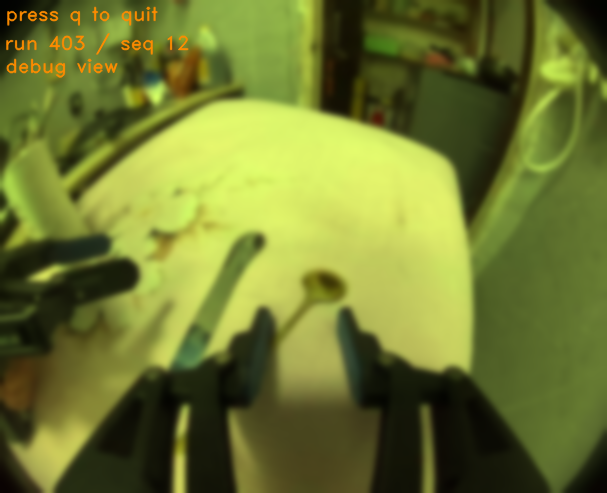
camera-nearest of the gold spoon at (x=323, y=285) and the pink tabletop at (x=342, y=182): the gold spoon
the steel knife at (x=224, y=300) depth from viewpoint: 138 millimetres
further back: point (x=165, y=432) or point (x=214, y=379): point (x=214, y=379)
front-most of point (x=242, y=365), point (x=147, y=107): point (x=242, y=365)
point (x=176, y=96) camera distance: 572 millimetres
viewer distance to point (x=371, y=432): 84 millimetres
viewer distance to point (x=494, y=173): 604 millimetres
